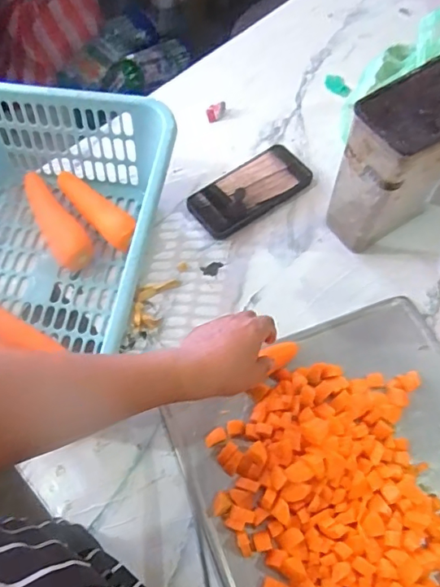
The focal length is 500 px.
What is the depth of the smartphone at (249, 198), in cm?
69.7
